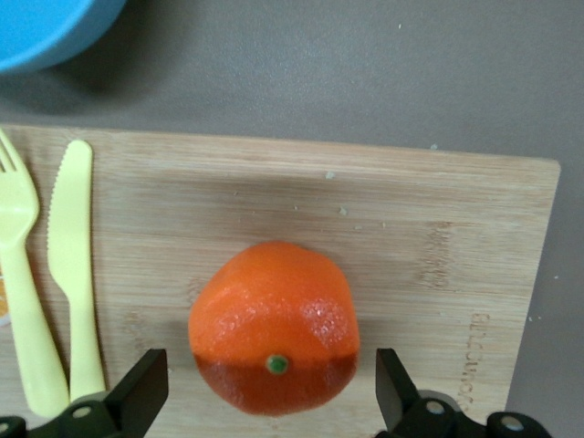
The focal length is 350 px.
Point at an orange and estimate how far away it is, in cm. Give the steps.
Location: (274, 323)
Edge pixels: (190, 348), (354, 310)
Apparent size = sqrt((354 - 190)**2 + (348 - 310)**2) = 168 px
True size ~ 6.7 cm
Depth = focal length * true size / apparent size = 350 * 6.7 / 168 = 14.0 cm
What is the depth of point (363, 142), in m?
0.18
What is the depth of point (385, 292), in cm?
18.6
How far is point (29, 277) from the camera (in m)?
0.17
